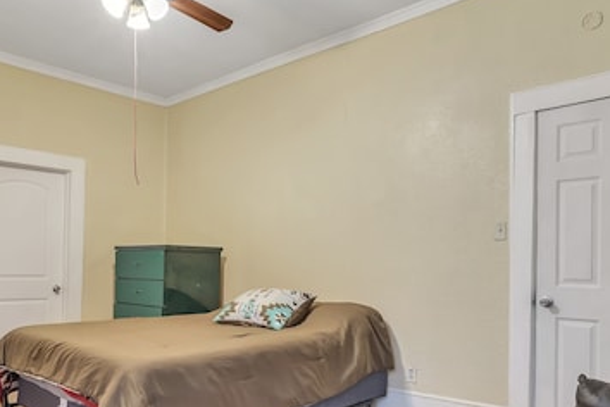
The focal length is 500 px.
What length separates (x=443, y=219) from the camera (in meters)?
3.38

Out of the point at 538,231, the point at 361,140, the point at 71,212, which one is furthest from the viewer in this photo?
the point at 71,212

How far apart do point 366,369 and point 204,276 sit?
1.86 metres

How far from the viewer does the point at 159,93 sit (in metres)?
5.31

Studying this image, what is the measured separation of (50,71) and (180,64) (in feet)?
3.87

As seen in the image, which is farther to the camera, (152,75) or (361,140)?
(152,75)

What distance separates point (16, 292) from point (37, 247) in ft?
1.43

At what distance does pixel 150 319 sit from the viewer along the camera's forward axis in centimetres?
341

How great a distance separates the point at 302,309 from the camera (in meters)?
3.31

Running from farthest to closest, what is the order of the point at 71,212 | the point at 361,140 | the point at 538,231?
the point at 71,212 → the point at 361,140 → the point at 538,231

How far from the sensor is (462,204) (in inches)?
130

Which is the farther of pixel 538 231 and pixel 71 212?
pixel 71 212

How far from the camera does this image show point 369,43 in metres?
3.89

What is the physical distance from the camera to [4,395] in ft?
9.26

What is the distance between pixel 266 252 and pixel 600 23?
2.78 metres

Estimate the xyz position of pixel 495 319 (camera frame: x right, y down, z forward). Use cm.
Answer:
(116, 73, 308)

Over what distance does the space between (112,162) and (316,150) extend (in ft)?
7.07

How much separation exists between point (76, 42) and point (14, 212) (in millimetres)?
1541

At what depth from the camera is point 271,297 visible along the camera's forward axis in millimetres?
3411

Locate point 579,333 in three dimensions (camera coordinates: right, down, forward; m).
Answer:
(1.53, 0.74, 2.82)

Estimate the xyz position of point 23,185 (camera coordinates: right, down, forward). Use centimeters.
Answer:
(-250, -15, 433)

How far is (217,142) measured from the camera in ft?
16.1

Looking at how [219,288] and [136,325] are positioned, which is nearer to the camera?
[136,325]
